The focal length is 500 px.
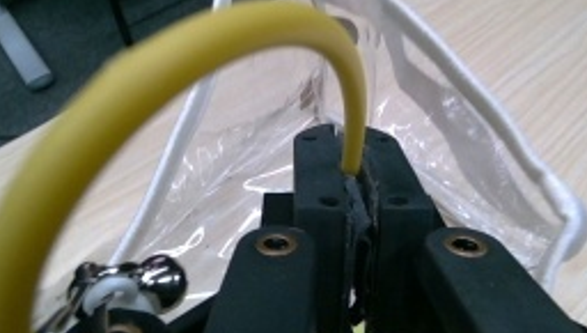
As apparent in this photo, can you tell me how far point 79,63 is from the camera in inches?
56.27

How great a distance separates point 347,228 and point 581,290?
30.1 centimetres

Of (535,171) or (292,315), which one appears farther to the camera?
(535,171)

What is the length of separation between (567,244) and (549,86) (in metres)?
0.335

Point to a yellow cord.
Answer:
(157, 63)

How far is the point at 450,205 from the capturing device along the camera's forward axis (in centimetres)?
34.0

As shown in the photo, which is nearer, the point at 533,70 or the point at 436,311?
the point at 436,311

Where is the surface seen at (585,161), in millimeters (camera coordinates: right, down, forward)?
(223, -4, 377)

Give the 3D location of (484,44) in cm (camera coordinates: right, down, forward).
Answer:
(17.8, -11.3, 45.5)

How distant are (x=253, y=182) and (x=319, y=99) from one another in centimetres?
8.0

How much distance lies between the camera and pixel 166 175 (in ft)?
0.530

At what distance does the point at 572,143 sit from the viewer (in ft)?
1.268

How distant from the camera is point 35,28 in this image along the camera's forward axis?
60.26 inches

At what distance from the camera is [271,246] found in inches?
3.00

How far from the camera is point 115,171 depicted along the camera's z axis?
390mm

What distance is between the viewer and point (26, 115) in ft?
4.327

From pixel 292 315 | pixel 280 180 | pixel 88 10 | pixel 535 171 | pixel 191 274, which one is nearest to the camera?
pixel 292 315

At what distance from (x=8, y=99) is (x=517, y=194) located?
1469 mm
